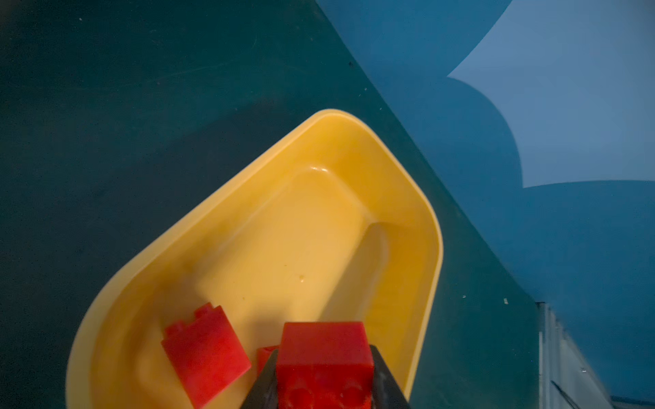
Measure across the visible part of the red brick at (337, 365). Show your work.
Physical span ≈ 3.3 cm
Edges: (275, 365), (374, 365)
Span in the image = 374 - 275 = 99 px
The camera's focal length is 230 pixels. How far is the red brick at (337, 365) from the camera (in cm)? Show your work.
Depth = focal length * physical span / span in the image = 230 * 3.3 / 99 = 7.7 cm
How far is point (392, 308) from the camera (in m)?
0.210
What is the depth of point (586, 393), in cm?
42.7
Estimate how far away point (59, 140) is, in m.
0.143
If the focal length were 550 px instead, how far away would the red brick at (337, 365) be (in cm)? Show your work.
Depth = focal length * physical span / span in the image = 550 * 3.3 / 99 = 18.3 cm
